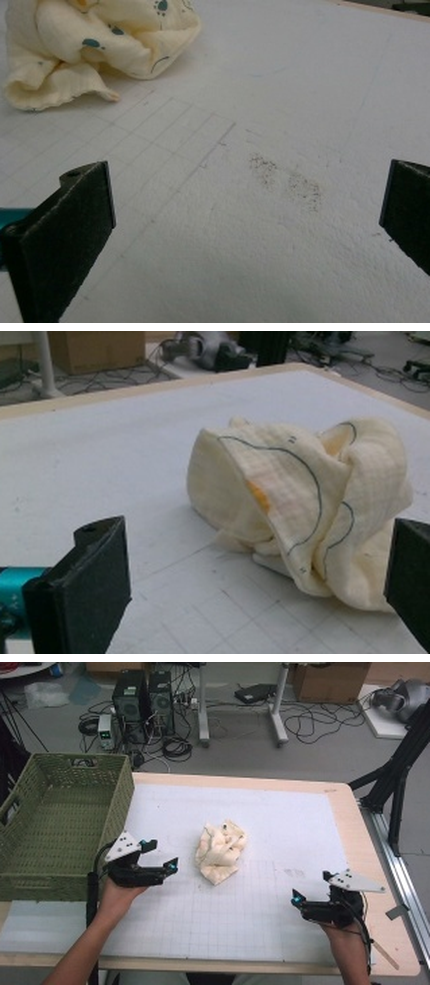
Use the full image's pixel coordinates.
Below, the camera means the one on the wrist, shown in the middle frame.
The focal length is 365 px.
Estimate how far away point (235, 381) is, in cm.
48.4
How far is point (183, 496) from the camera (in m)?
0.270
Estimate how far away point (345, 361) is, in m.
3.201
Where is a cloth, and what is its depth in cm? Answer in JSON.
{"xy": [303, 506], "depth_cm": 19.4}
